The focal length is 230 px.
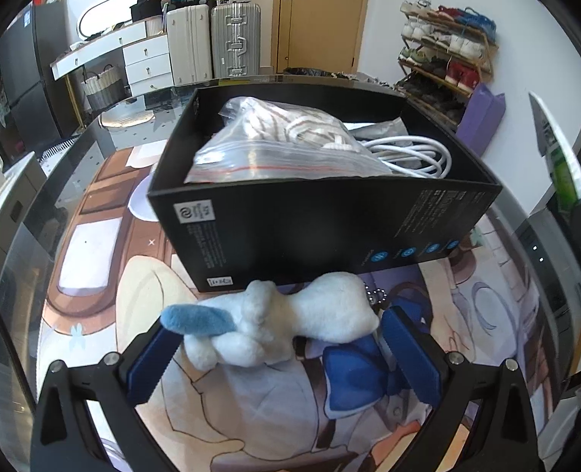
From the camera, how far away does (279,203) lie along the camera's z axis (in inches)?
3.05

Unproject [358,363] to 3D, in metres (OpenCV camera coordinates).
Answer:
(0.036, 0.065, 0.104)

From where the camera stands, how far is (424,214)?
9.8 centimetres

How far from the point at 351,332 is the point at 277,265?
4.6 centimetres

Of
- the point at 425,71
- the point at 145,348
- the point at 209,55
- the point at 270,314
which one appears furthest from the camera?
the point at 209,55

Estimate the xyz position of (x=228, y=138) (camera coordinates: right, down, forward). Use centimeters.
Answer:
(-2.2, -3.5, 7.7)

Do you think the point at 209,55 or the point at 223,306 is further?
the point at 209,55

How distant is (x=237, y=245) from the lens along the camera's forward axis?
9.1 cm

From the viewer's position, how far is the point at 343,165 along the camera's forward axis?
0.082 metres

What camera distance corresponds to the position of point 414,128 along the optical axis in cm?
15.9

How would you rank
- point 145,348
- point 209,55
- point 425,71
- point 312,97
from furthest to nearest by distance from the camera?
1. point 209,55
2. point 425,71
3. point 312,97
4. point 145,348

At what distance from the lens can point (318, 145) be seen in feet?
0.281

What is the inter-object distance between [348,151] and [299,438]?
13.1cm

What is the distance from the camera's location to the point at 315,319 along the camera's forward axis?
10.0cm

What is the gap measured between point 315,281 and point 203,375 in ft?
0.244

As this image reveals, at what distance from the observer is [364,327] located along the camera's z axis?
0.097 metres

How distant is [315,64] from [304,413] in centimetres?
258.6

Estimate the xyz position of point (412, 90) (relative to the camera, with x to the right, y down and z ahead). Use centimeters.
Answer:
(85.3, -101.1, 123.3)

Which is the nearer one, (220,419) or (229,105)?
(220,419)

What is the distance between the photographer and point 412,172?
0.354 ft

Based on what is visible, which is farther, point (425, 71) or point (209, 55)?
point (209, 55)

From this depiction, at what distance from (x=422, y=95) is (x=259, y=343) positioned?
1734 mm

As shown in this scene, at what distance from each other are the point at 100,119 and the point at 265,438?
541 mm
